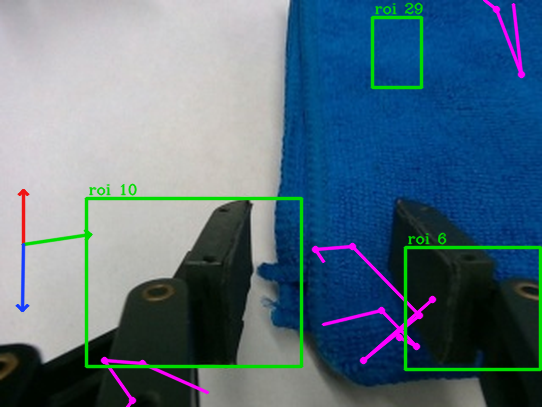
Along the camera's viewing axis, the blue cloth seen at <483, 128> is 128mm out.
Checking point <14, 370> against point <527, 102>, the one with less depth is point <14, 370>.
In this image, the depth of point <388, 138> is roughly 128mm.
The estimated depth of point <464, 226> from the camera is 99mm.
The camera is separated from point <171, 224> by 135mm.
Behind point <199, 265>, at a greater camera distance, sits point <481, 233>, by 29mm.
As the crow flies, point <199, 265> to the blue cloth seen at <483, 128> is 114mm.
